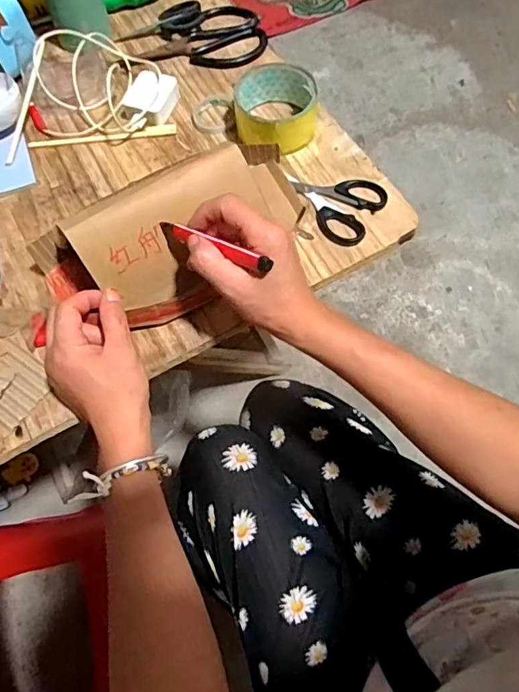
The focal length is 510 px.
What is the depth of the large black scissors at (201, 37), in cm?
60.2
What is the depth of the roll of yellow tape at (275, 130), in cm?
52.5
